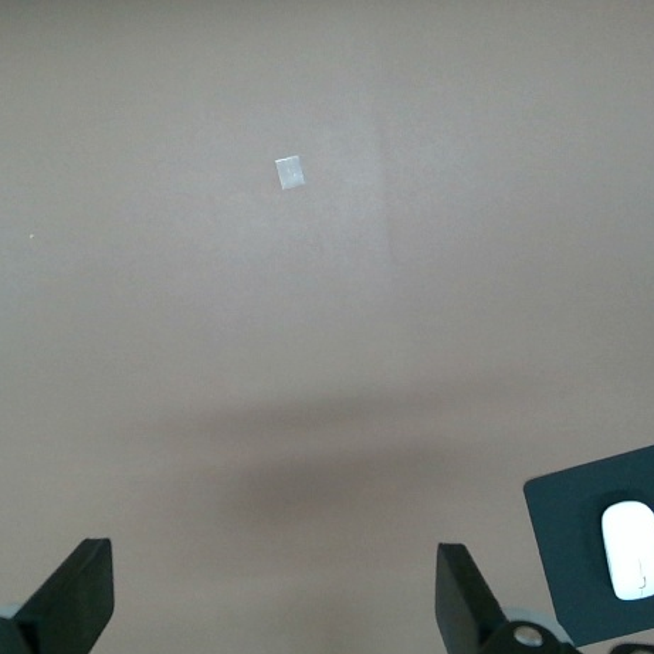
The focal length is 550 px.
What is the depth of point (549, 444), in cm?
58.6
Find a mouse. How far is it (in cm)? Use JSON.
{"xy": [633, 538], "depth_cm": 57.4}
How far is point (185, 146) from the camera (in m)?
0.558
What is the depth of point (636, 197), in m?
0.551
